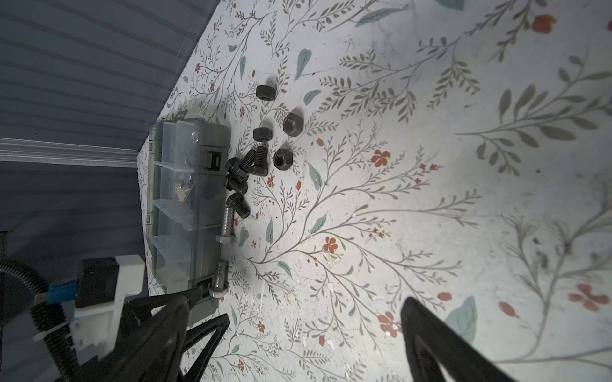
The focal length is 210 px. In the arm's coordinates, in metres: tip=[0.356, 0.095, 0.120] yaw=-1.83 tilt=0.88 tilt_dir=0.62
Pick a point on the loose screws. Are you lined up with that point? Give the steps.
Loose screws: pixel (238, 175)
Where the gripper would land, going straight down: (385, 256)
Offset right in the picture ≈ -0.191 m
Offset up in the picture ≈ 0.074 m
Picture right, in the arm's axes = (cos(yaw), sin(yaw)) = (cos(-1.83), sin(-1.83)) = (-0.256, -0.967)
Picture up, in the arm's axes = (-sin(yaw), cos(yaw)) = (0.967, -0.256)
Move = offset right × picture right + offset up × picture up = -0.191 × (-0.256, -0.967) + 0.074 × (0.967, -0.256) = (0.120, 0.166) m
Goal = tip + move = (0.356, 0.095) + (0.120, 0.166) = (0.476, 0.261) m
Length of the move = √(0.120² + 0.166²) = 0.205 m
Lined up (within 0.02 m)? 0.205 ≥ 0.02, so no
